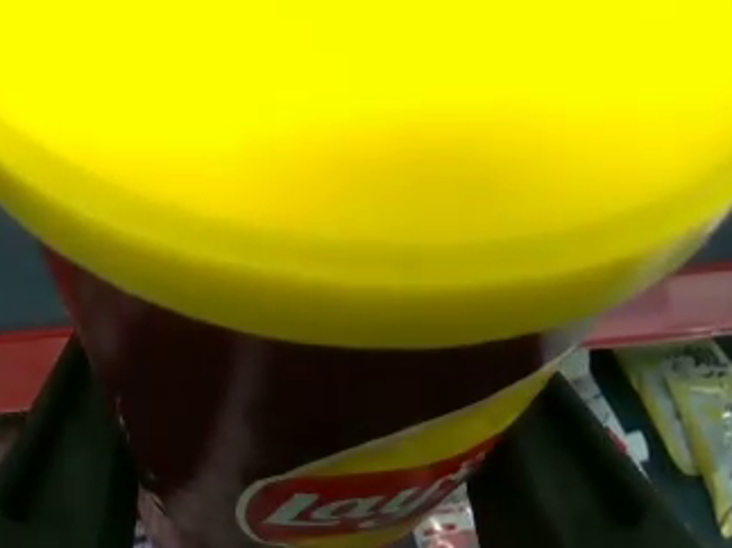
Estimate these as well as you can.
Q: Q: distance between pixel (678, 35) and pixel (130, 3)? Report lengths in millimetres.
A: 36 millimetres
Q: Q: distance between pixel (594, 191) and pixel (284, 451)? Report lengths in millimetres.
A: 33 millimetres
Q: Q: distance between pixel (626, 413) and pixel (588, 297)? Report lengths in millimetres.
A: 880 millimetres
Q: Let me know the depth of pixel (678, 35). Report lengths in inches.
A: 2.1 inches
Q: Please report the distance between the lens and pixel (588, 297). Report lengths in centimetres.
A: 4.8 centimetres
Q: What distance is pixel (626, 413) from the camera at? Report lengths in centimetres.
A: 87.0 centimetres
